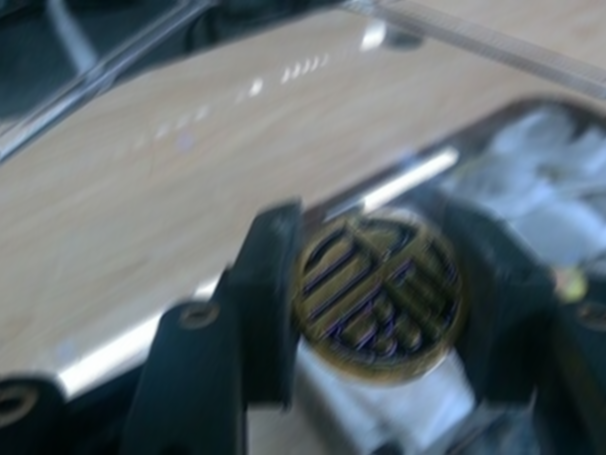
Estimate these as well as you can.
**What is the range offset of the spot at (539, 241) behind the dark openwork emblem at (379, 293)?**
15.0 cm

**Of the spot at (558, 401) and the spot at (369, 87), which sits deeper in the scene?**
the spot at (369, 87)

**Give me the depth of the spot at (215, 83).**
41.5 cm

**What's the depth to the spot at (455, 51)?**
43.9 cm

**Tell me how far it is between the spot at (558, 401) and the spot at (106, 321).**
25.9 cm

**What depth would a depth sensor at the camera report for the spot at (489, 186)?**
26.0 cm

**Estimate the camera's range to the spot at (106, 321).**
27.3 cm

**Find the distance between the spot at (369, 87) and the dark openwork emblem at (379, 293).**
35.1 cm

